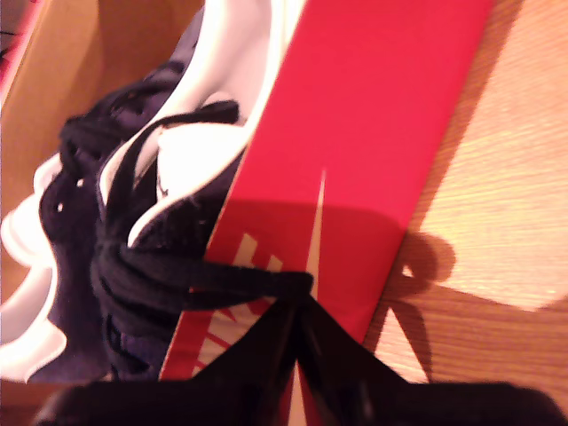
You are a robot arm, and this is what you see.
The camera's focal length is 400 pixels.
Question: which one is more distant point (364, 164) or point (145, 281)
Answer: That's point (364, 164).

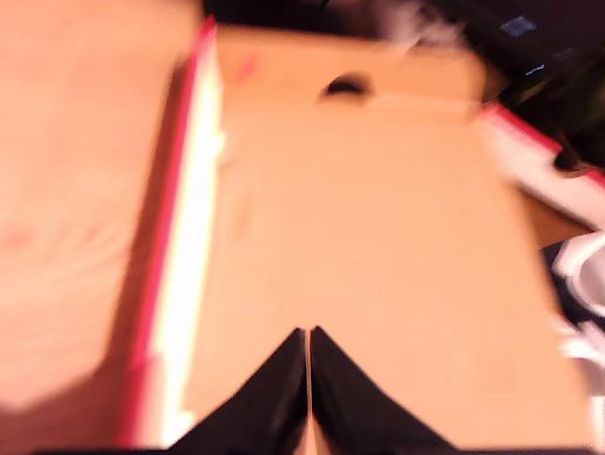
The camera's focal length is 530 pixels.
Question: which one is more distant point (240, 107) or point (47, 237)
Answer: That's point (240, 107).

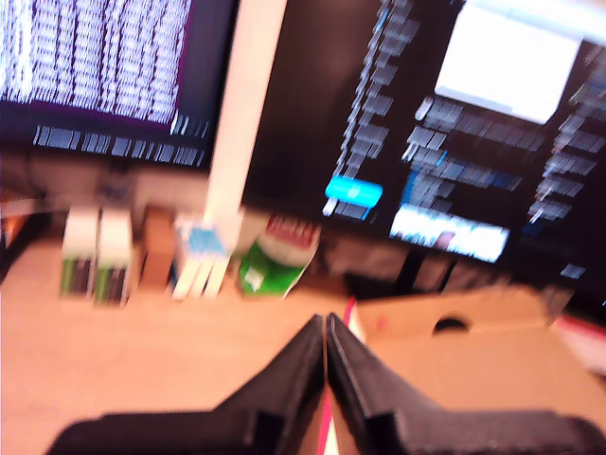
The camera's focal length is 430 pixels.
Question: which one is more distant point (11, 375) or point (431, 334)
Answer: That's point (431, 334).

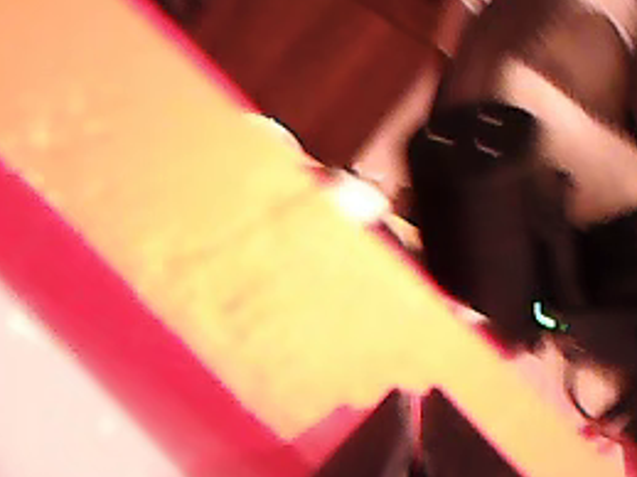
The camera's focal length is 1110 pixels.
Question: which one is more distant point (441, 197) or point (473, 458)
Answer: That's point (441, 197).

